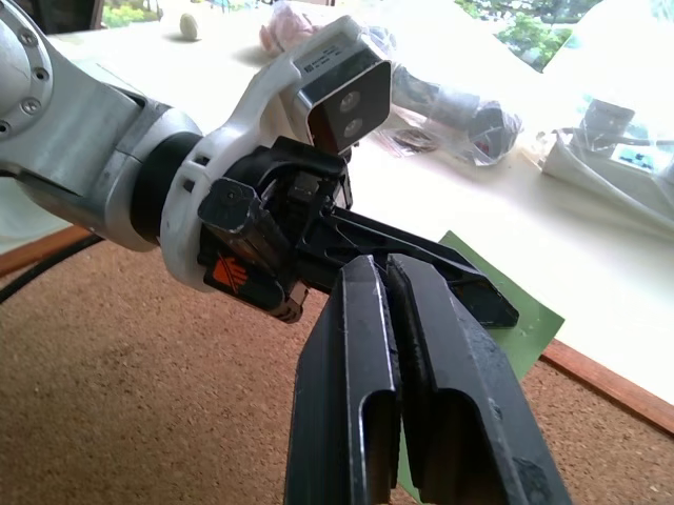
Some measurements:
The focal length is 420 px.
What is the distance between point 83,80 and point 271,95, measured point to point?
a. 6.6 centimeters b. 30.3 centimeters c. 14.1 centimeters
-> a.
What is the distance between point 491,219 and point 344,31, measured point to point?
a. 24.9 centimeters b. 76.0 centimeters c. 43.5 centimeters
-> a.
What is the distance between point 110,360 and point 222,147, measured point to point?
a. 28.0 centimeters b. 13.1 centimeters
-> b.
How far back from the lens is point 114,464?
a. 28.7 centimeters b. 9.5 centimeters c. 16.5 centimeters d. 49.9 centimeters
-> c.
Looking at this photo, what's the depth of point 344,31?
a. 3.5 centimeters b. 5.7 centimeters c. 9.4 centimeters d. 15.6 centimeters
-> d.
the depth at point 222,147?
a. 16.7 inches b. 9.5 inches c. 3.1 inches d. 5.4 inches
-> d.
